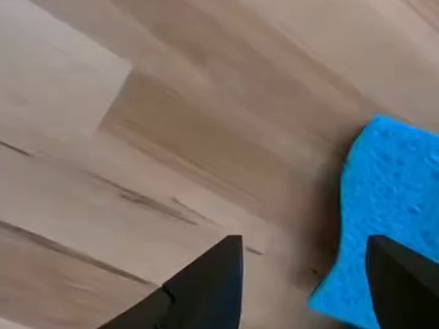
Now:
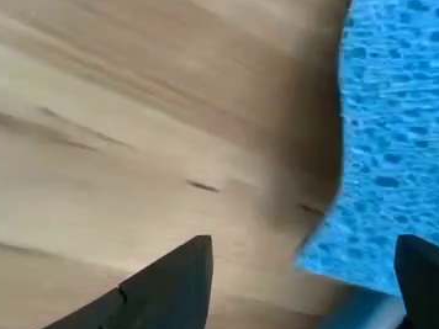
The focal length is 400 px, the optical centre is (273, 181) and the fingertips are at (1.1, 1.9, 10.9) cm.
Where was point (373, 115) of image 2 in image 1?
[359, 215]
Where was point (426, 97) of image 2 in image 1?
[390, 208]
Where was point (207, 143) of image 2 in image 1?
[260, 225]
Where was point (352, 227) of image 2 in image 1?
[344, 283]
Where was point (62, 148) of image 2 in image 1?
[177, 221]
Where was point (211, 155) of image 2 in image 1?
[263, 233]
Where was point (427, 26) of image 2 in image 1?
[391, 169]
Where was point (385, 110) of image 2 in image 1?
[366, 213]
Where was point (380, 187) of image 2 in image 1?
[364, 260]
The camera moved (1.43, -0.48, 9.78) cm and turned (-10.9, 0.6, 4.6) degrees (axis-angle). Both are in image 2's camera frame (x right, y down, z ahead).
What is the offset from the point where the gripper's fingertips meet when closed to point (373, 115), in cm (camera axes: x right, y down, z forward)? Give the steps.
In image 1: (359, 215)
Lens distortion: small, but there's too little parallax to triangulate reliably
Depth ≈ 12.7 cm
Right of the camera = (x - centre x) · depth / focal length = (373 - 273) · 12.7 / 400 = 3.2 cm
Down from the camera = (y - centre y) · depth / focal length = (115 - 181) · 12.7 / 400 = -2.1 cm
Offset = (right, down, depth) - fingertips = (3.2, -2.1, 12.7) - (1.1, 1.9, 10.9) = (2.1, -4.0, 1.8) cm
Would the fingertips close on that exact spot? no
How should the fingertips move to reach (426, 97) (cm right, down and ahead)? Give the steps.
In image 1: (390, 208)
Lens distortion: small
Corrected for the turn = (390, 208) rotated by (10.9, -0.6, -4.6) degrees = (385, 122)
Parallax in x = 385 - 426 = -41 px
Pixels from centre = 385 - 273 = 112 px
Depth = (focal length · move right - pixels from centre · move ahead) / parallax = (400 · 1.43 - 112 · 9.78) / (-41) = (572 - 1095.36) / (-41) = -523.36 / (-41) = 12.8 cm
Right of the camera = (x - centre x) · depth / focal length = (426 - 273) · 12.8 / 400 = 4.9 cm
Down from the camera = (y - centre y) · depth / focal length = (97 - 181) · 12.8 / 400 = -2.7 cm
Offset = (right, down, depth) - fingertips = (4.9, -2.7, 12.8) - (1.1, 1.9, 10.9) = (3.8, -4.6, 1.9) cm
Would the fingertips close on that exact spot? no
